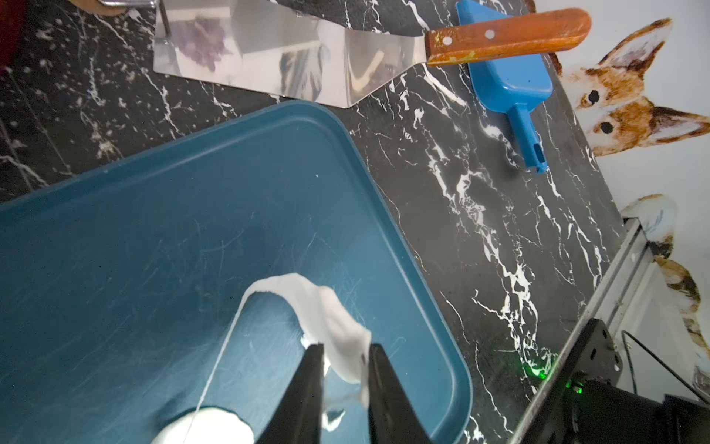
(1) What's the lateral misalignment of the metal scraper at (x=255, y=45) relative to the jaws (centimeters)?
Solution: Left by 6.6 centimeters
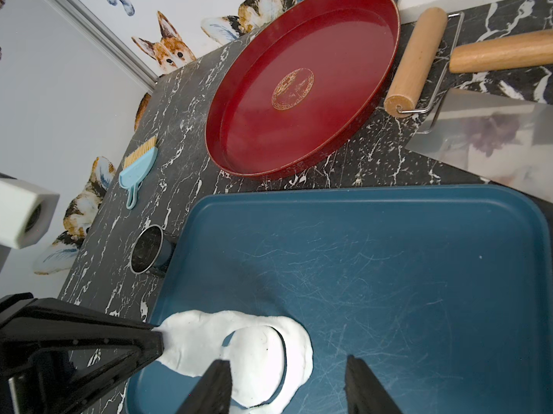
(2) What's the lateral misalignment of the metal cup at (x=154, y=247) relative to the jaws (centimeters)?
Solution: Left by 20.0 centimeters
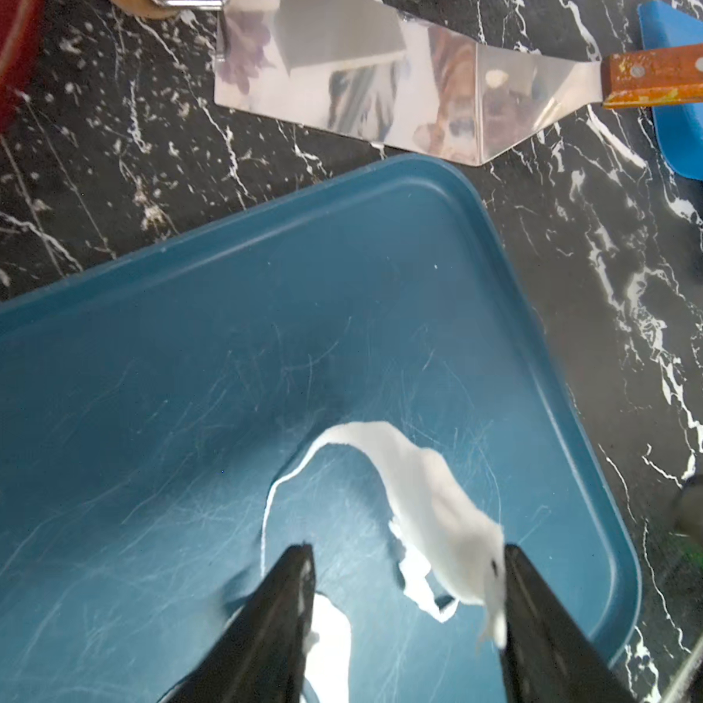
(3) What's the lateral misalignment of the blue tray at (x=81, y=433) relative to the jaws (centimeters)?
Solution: Left by 11.1 centimeters
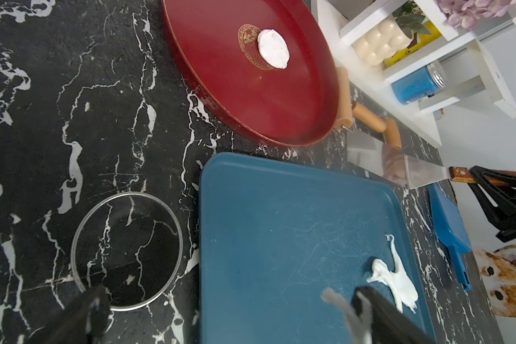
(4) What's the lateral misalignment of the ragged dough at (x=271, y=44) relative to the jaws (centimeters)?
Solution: Right by 6.0 centimeters
